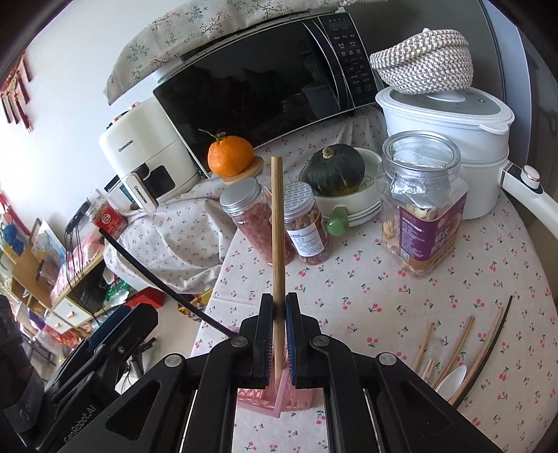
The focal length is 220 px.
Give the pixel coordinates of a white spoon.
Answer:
(452, 382)

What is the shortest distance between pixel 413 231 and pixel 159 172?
552mm

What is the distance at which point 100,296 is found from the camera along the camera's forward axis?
720 mm

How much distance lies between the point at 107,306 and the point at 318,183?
99.5cm

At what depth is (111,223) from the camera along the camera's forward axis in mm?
530

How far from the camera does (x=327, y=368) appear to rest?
63 mm

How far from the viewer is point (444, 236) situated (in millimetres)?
196

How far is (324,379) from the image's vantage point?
62 mm

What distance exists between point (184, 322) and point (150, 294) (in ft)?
0.779

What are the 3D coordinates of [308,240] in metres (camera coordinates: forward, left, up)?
(0.289, -0.037, 0.005)

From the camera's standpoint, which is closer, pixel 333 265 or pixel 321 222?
pixel 321 222

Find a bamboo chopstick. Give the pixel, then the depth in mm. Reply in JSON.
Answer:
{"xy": [278, 237], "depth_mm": 113}

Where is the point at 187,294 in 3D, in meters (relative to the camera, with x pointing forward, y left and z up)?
(0.675, 0.318, -0.171)

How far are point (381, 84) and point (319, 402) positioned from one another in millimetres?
604

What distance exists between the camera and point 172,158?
46.6 cm

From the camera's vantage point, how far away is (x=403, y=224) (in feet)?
0.673

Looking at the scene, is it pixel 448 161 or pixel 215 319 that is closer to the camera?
pixel 448 161

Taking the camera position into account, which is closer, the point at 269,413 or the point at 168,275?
the point at 269,413

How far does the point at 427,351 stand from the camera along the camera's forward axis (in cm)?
18.3
